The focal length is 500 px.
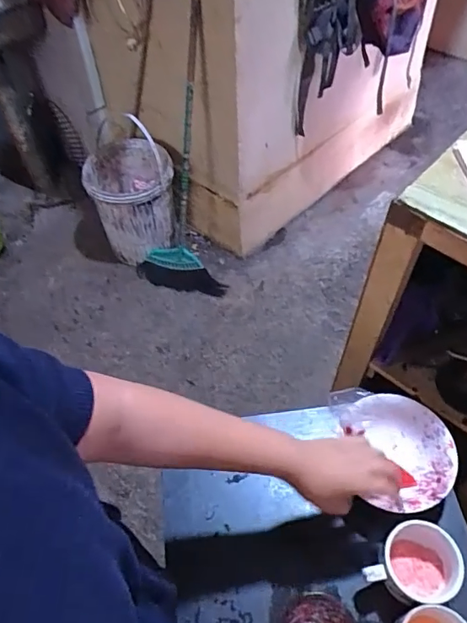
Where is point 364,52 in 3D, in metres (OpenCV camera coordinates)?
(0.366, -0.722, 1.397)

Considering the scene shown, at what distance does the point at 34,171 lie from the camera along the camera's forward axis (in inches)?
76.28

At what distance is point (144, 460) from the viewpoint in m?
0.481

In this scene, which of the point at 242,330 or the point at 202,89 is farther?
the point at 242,330

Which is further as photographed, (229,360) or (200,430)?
(229,360)

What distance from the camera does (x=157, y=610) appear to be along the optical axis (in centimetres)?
47.5

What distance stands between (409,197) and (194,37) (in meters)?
0.989

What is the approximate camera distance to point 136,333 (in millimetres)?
1665

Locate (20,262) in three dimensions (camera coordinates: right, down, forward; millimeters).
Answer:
(-726, -165, 1705)

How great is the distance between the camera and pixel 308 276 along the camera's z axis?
5.690 feet

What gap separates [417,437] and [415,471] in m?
0.046

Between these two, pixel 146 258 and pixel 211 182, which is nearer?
pixel 211 182

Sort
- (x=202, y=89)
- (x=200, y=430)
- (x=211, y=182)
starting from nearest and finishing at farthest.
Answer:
1. (x=200, y=430)
2. (x=202, y=89)
3. (x=211, y=182)

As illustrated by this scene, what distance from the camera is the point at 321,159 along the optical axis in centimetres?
177.5

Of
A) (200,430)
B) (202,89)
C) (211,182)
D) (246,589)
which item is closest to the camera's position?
(200,430)

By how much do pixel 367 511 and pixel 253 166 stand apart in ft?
3.710

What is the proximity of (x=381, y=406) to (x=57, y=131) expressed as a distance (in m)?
1.730

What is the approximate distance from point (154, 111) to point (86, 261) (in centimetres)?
57.0

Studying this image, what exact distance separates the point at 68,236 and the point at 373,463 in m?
1.498

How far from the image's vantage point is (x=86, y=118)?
1.741m

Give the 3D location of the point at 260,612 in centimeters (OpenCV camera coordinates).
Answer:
(3.3, 36.4, 60.6)

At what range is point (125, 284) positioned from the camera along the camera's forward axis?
1749mm

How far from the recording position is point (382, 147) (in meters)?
2.045
